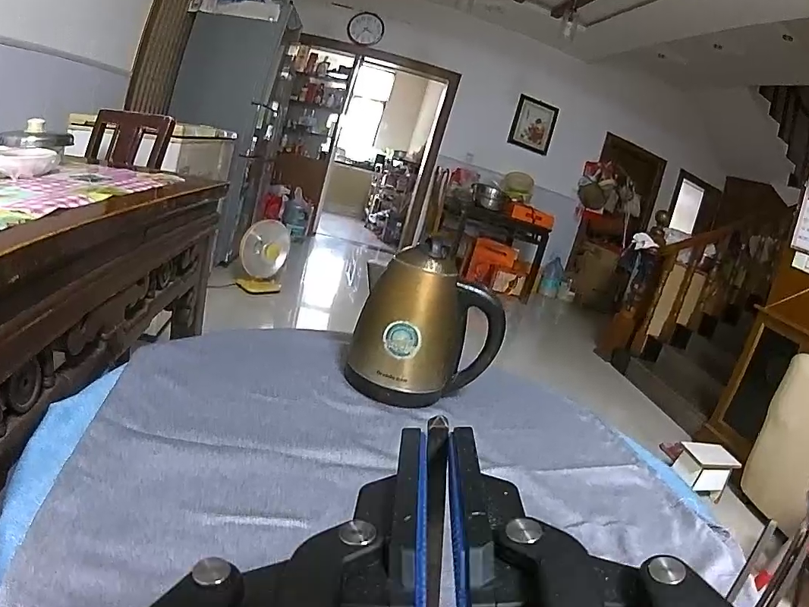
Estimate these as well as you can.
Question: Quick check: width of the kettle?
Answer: Roughly 21.5 cm.

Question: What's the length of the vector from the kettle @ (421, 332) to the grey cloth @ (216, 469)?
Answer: Best guess: 32.2 cm.

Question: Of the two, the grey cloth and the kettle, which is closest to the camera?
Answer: Pretty sure it's the grey cloth.

